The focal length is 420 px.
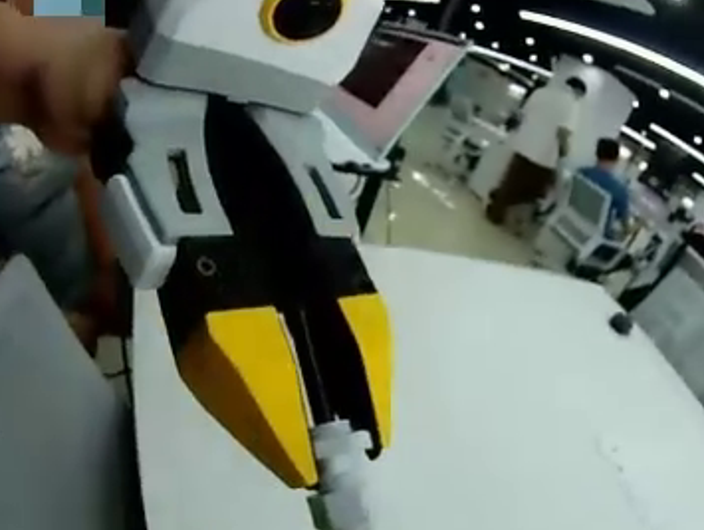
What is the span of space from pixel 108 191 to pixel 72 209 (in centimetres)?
66.2

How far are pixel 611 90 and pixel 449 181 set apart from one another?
284.3cm

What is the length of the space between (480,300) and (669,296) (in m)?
0.759

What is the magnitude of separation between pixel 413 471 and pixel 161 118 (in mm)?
369

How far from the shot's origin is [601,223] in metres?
2.514

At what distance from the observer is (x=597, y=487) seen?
1.378 ft

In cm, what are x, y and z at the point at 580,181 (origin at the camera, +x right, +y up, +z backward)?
(159.7, 67.2, -265.6)

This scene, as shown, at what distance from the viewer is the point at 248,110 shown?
0.463ft

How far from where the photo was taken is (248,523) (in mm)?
270

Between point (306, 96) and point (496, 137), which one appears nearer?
point (306, 96)

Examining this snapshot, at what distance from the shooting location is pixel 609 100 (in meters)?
4.534

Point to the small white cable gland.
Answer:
(340, 479)

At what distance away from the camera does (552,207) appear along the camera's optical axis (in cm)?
341.5

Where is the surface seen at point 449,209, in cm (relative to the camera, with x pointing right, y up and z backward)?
(83.4, 50.3, -357.9)

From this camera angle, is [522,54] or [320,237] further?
[522,54]

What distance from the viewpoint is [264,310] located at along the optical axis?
4.21 inches

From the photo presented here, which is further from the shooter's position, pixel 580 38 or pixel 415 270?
pixel 580 38

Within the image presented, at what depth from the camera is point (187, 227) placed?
10.4 cm
